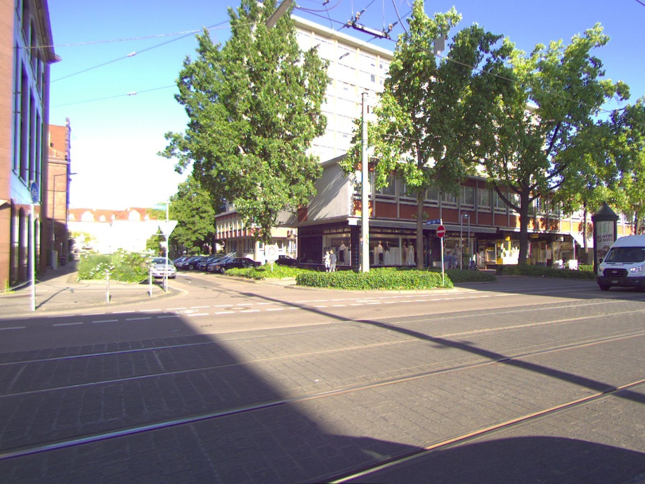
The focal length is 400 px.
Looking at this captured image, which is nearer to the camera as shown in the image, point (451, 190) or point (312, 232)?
point (451, 190)

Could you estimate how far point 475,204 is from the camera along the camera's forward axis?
33.9m

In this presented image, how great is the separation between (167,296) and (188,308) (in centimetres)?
381

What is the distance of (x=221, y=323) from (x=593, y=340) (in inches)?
310

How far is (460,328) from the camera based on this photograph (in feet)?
26.6

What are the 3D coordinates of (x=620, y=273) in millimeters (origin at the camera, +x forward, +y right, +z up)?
(17991, 14063, -1413)

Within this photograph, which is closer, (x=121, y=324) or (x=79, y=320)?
(x=121, y=324)

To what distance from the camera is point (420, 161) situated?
24.7m

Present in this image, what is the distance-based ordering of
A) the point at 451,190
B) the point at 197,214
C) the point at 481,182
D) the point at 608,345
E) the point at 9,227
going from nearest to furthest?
the point at 608,345 < the point at 9,227 < the point at 451,190 < the point at 481,182 < the point at 197,214

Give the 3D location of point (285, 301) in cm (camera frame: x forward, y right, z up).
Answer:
(1421, -131, -203)

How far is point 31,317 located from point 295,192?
1990 centimetres

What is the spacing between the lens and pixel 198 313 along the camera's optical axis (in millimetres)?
11568

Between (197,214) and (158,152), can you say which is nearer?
(158,152)

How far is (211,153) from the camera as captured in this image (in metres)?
26.5

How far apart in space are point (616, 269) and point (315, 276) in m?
14.7

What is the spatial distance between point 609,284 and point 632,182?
29.3m

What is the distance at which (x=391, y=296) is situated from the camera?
15.7 metres

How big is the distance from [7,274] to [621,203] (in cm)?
4883

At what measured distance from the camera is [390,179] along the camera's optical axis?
29.3m

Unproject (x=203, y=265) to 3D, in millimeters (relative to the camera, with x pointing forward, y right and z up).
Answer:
(42599, -12541, -2369)

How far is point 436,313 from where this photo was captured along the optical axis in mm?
11006

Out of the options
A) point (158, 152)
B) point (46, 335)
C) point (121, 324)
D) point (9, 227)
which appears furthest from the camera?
point (158, 152)

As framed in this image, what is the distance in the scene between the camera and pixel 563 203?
35.8 metres
